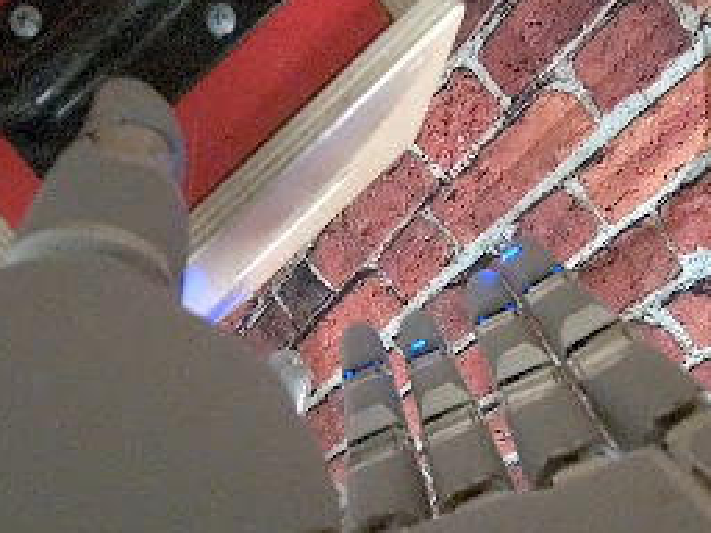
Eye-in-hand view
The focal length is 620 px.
Operator: What distance separates the spot at [204, 56] from the spot at [223, 79]? Measure in cm. Tell me briefly.
Robot: approx 0.7cm
Operator: What distance separates the spot at [662, 92] from the spot at [509, 56]? Measure in cm. Tell me briefly.
Robot: approx 13.1cm
Operator: What distance separates the spot at [479, 217] from the spot at [698, 34]? Measure in cm. Tell me briefly.
Robot: approx 23.5cm
Operator: Ranking the spot at [365, 201] and the spot at [698, 34] by distance from the camera, which comes out farther? Answer in a sentence.
Robot: The more distant is the spot at [365, 201].
Operator: Is it more than 30cm from the camera to the spot at [204, 56]? Write 1 for yes and 0 for no.
Robot: 0
Operator: Estimate the distance from the camera to the spot at [509, 56]. Measure in cm. Answer in a sentence.
Robot: It's roughly 54.7cm from the lens.
